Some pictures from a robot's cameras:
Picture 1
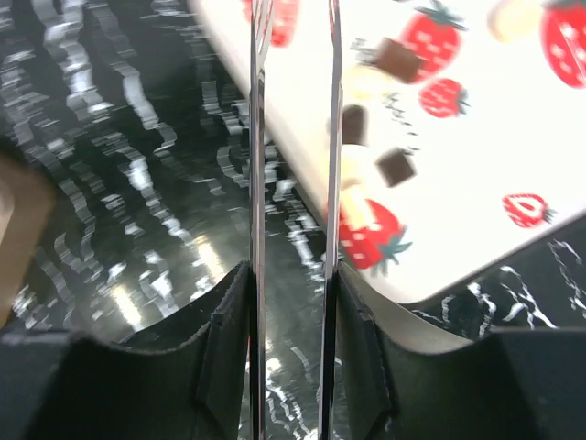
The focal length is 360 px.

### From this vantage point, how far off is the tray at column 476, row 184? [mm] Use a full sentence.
The depth of the tray at column 476, row 184 is 312 millimetres.

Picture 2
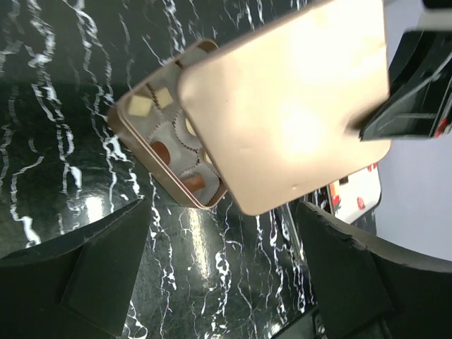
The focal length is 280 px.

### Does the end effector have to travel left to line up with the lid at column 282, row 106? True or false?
false

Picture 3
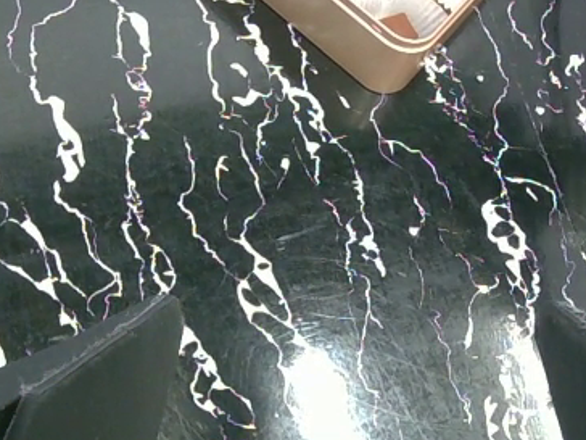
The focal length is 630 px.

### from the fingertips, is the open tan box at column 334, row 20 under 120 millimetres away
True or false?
false

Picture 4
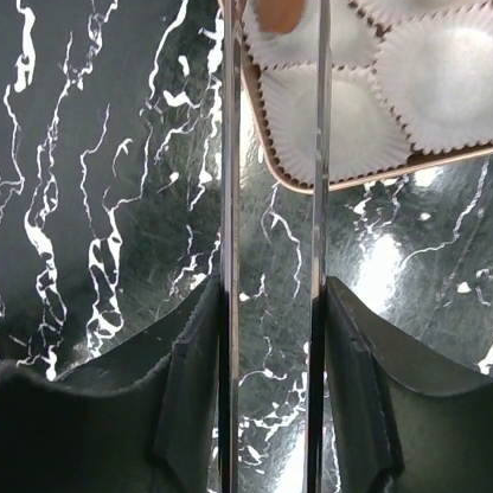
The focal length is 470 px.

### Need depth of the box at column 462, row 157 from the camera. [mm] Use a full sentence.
Measured from the camera, the box at column 462, row 157 is 204 millimetres away.

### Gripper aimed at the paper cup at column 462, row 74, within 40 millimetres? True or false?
false

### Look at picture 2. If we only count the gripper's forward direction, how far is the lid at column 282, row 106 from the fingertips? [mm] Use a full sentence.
Moving straight along its axis, the tool tip reaches the level of the lid at column 282, row 106 after 126 millimetres.

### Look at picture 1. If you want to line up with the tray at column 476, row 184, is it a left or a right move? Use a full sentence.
To bring the tool in line with the tray at column 476, row 184, nudge it right.

